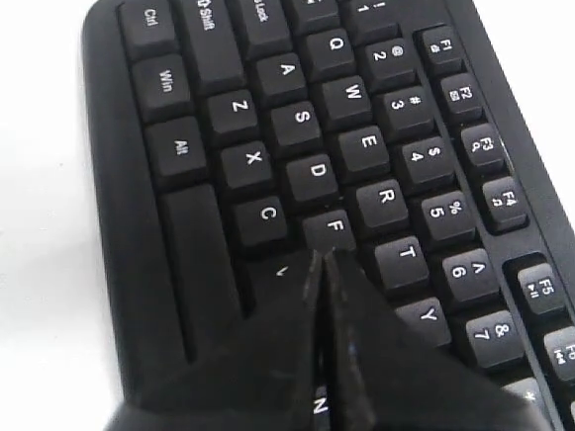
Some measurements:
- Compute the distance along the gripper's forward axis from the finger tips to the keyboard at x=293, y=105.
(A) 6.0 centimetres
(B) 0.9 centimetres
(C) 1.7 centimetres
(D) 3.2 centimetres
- A
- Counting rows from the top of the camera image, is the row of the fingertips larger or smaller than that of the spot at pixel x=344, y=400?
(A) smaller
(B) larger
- A
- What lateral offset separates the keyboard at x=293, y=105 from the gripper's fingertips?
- 0.9 centimetres left
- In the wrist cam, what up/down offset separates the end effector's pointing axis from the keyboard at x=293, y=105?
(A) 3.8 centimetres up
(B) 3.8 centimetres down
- A
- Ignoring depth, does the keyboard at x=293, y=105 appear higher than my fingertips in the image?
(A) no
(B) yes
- B
